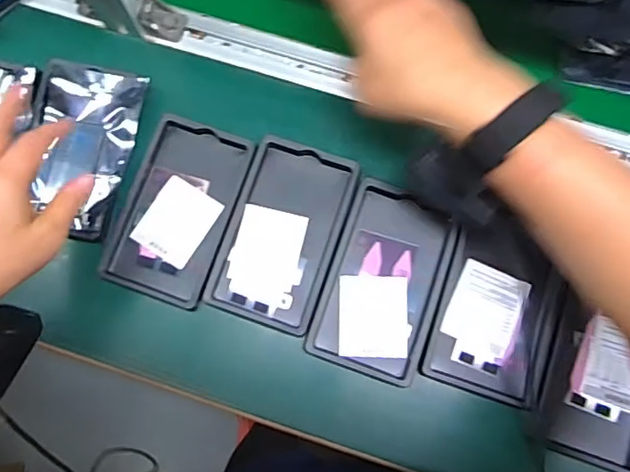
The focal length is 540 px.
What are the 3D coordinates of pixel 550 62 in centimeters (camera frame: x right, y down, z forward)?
(21.9, -16.2, 51.8)

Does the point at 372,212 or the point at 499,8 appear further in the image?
the point at 499,8

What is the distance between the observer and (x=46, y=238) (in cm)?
35.0

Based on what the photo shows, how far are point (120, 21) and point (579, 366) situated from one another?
507mm

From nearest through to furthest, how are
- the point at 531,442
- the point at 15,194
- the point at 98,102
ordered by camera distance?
the point at 15,194 → the point at 531,442 → the point at 98,102

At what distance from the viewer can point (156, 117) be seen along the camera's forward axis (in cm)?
48.1

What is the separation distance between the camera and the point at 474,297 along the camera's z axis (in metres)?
0.470

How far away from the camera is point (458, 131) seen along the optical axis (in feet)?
1.158

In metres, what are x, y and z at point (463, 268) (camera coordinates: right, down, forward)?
(0.128, 0.028, 0.475)

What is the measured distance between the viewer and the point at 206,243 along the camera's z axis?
46.6 cm

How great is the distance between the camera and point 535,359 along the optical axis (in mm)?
452

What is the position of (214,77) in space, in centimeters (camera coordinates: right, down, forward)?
(-9.8, -15.3, 51.7)

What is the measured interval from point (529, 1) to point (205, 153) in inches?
13.39

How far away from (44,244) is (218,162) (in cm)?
18.5

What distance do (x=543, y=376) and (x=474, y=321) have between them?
0.066 m

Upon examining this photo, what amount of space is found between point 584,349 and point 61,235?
1.379 feet

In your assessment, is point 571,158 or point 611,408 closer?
point 571,158

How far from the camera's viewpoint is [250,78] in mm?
513

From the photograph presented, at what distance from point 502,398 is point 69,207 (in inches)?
14.43

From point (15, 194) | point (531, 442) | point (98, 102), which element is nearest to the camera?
point (15, 194)

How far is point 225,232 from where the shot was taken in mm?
465

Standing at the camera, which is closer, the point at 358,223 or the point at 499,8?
the point at 358,223

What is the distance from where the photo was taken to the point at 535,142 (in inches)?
13.48
